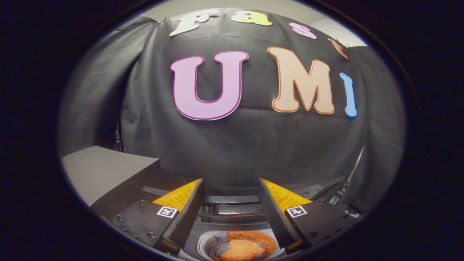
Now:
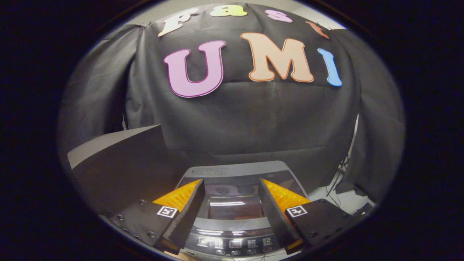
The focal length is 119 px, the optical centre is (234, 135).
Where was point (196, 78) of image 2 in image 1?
[206, 97]
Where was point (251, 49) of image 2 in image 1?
[278, 69]
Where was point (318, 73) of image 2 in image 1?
[337, 103]
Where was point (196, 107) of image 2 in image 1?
[202, 132]
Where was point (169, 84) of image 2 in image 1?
[173, 98]
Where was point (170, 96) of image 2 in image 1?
[172, 113]
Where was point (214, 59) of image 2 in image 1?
[231, 76]
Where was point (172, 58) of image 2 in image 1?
[181, 65]
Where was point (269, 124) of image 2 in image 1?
[282, 159]
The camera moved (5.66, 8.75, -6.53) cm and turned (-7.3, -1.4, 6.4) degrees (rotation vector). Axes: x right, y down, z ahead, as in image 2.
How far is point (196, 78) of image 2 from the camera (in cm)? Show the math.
Match in image 1: (206, 97)
Lens distortion: too large to triangulate
Depth by eye ≈ 43.6 cm
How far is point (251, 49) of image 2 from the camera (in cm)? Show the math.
Match in image 1: (278, 69)
Lens distortion: too large to triangulate
Depth by eye ≈ 35.0 cm
